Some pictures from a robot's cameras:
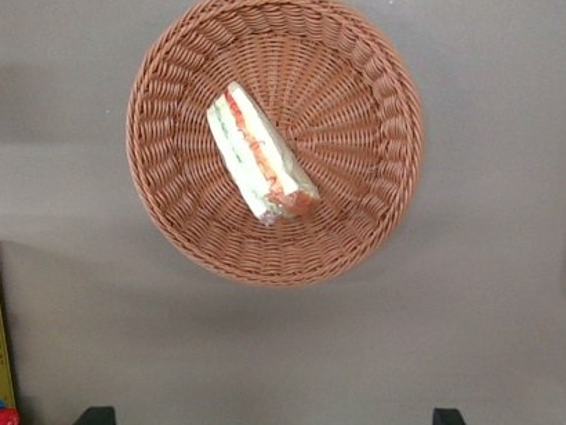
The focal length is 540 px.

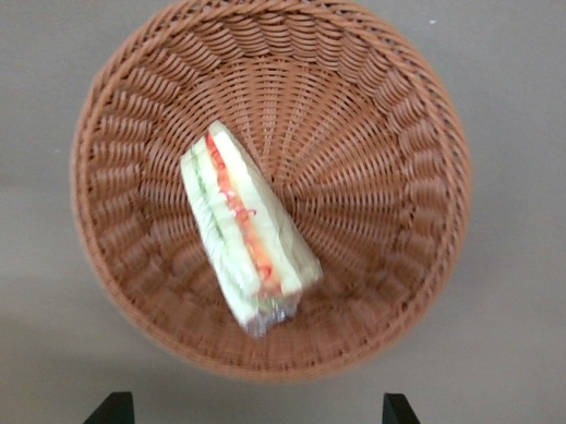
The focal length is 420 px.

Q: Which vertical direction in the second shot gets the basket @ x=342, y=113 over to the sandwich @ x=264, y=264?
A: down
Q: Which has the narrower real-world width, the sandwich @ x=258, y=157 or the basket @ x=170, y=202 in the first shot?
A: the sandwich
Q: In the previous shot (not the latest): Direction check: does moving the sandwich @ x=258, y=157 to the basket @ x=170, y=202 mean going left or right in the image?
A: left
